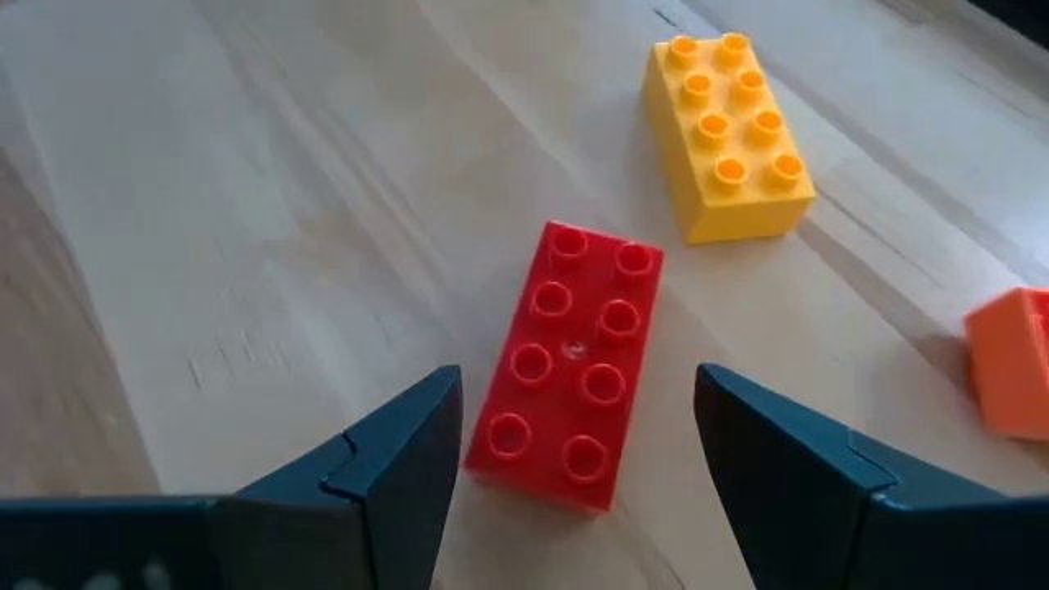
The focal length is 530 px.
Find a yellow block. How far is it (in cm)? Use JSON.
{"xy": [728, 113], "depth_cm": 15.5}
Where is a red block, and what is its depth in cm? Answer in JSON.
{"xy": [571, 364], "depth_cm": 11.9}
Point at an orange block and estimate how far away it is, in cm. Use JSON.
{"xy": [1010, 359], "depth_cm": 12.7}
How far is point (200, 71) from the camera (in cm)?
18.2
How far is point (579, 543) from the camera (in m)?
0.119
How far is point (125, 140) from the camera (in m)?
0.168
